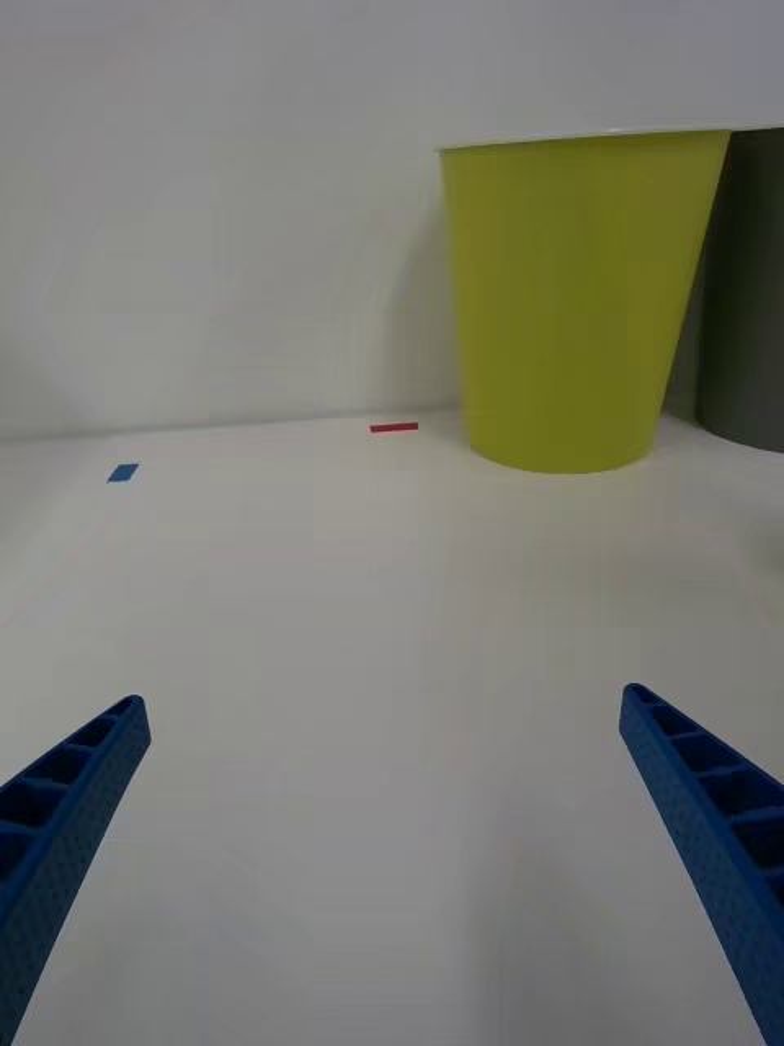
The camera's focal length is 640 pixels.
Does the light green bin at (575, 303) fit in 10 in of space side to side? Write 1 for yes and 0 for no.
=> 1
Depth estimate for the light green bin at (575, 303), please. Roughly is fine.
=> 44 cm
